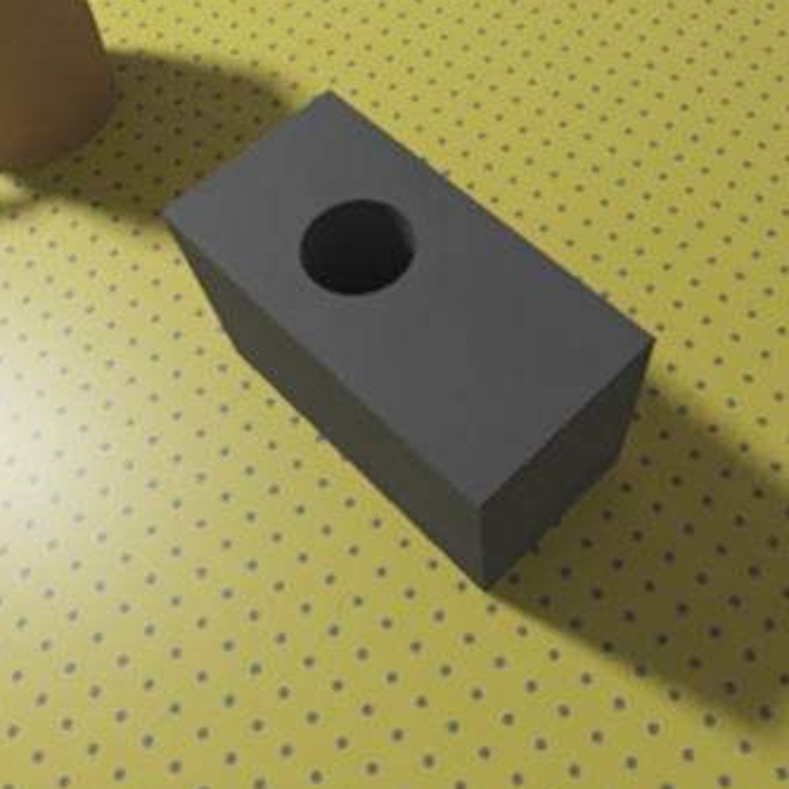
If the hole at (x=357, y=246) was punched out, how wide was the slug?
about 3.0 cm
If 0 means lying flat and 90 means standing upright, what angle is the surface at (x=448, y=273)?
about 0°
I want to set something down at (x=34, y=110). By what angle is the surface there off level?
about 84°
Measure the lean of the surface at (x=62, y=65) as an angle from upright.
about 4°
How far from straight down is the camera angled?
about 27°
